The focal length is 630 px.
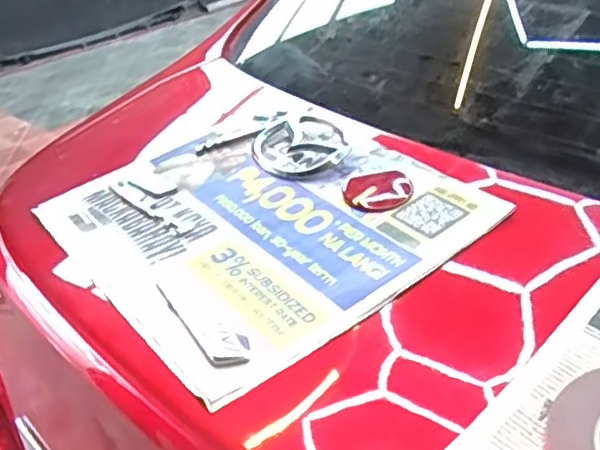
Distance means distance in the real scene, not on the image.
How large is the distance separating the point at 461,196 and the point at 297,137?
0.597 ft

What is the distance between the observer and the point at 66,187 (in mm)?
618

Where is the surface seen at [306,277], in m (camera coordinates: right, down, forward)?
(0.005, 0.038, 0.458)

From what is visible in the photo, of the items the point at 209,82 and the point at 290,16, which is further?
the point at 290,16

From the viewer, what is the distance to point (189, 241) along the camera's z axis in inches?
20.24

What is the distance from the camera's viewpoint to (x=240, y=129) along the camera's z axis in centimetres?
64.7

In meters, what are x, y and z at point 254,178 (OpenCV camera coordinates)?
(-0.042, -0.043, 0.582)

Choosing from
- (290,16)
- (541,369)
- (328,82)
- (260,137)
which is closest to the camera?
(541,369)

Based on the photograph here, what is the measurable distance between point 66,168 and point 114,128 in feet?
0.311

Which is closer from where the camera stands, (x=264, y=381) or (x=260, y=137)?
(x=264, y=381)

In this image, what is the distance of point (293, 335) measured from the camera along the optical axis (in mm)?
411

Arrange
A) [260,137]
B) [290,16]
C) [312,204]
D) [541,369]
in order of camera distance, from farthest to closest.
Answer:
[290,16], [260,137], [312,204], [541,369]

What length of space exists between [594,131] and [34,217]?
50.6 centimetres

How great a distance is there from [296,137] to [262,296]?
0.222 meters

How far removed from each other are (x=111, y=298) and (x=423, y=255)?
9.00 inches

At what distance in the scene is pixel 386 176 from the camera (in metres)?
0.566

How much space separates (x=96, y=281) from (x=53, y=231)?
11.0cm

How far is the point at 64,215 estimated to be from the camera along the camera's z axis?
571 mm

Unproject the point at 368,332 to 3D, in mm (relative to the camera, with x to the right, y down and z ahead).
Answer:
(45, 70, 415)

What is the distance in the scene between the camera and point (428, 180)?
54.0 centimetres

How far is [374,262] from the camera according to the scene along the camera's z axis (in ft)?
1.526

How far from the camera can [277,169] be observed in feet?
1.947
